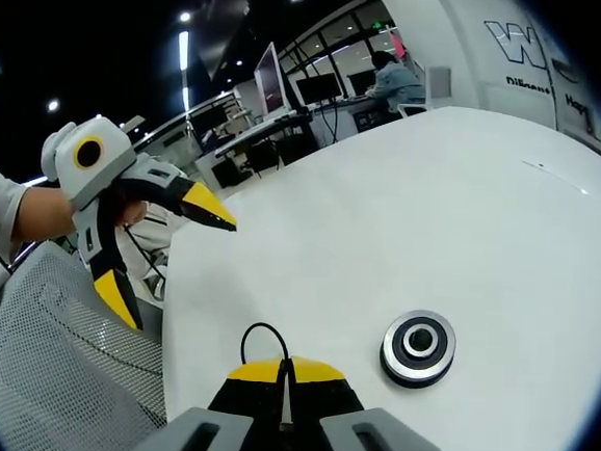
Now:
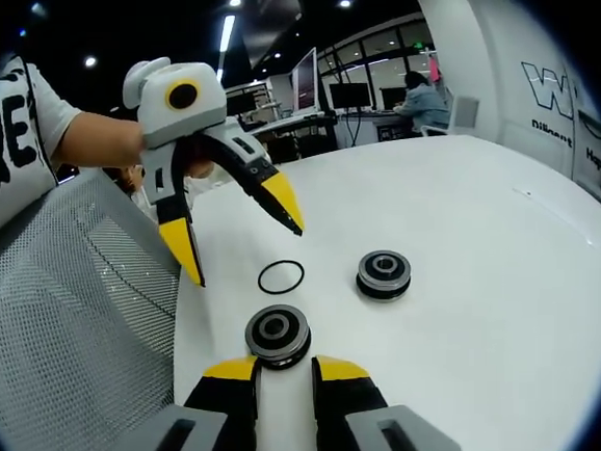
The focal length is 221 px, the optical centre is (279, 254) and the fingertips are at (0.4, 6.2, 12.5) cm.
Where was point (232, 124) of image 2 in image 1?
[143, 160]
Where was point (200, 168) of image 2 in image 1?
[134, 211]
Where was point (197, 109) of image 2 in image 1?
[106, 160]
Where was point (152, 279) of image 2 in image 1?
[132, 344]
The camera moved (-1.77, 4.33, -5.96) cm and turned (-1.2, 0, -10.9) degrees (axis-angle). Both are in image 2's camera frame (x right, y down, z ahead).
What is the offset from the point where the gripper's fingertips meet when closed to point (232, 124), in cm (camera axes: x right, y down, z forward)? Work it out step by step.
Same point in image 1: (143, 160)
Lens distortion: too large to triangulate
Depth ~ 17.3 cm
Right of the camera ~ -4.3 cm
Down from the camera ~ -12.0 cm
Offset = (right, down, depth) - fingertips = (-4.3, -12.0, 17.3) - (0.4, 6.2, 12.5) = (-4.7, -18.2, 4.8) cm
Would closing now pinch that exact spot? no
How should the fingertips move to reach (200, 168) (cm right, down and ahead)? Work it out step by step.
Same point in image 1: (134, 211)
Lens distortion: too large to triangulate
Depth ~ 20.3 cm
Right of the camera ~ -8.1 cm
Down from the camera ~ -8.8 cm
Offset = (right, down, depth) - fingertips = (-8.1, -8.8, 20.3) - (0.4, 6.2, 12.5) = (-8.5, -15.0, 7.8) cm
Would closing now pinch that exact spot? no
